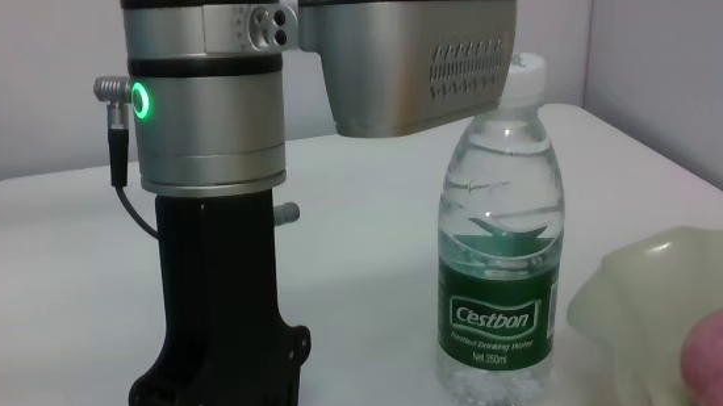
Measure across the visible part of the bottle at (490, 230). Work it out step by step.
Physical size ≈ 5.7 cm
Edges: (439, 230), (563, 231)
Size in the image = √((563 - 439)² + (231 - 230)²) = 124 px
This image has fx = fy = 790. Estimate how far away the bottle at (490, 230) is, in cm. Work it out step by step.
Depth = focal length × physical size / size in the image = 790 × 5.7 / 124 = 36.3 cm
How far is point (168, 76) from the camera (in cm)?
26.7
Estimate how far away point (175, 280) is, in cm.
29.6
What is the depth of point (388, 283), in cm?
54.1
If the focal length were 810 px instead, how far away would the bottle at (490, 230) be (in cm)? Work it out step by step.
Depth = focal length × physical size / size in the image = 810 × 5.7 / 124 = 37.2 cm
